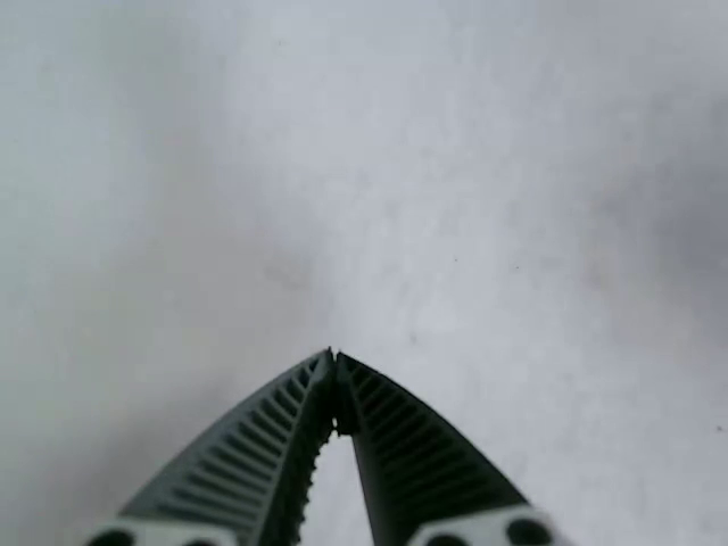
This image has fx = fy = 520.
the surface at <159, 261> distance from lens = 16.8 centimeters
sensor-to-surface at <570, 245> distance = 15.8 centimeters
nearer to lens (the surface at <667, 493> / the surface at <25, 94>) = The surface at <667, 493>
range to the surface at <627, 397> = 15.4 centimeters
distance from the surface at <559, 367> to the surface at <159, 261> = 12.9 centimeters
